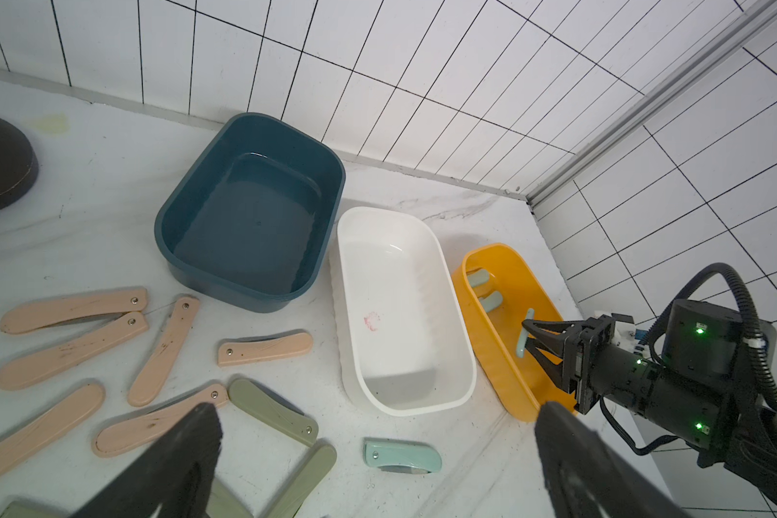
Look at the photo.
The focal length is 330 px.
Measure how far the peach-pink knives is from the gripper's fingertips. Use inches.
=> Looks like 13.0 inches.
